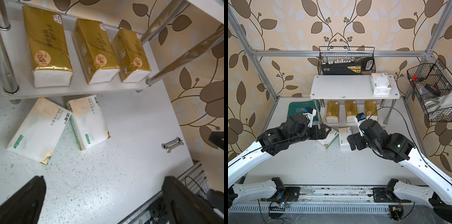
Lateral offset, tool tip to the chrome leg located at [5, 58]? Use mm. No need to be exact.
144 millimetres to the left.
How far ahead of the fingertips, along the gripper's axis, is the chrome leg located at [5, 58]? Use mm. No need to be exact.
133 millimetres.
wrist view, how much up or down to line the jaws with the chrome leg located at [5, 58]? Use mm. No need to be exact.
71 millimetres up.
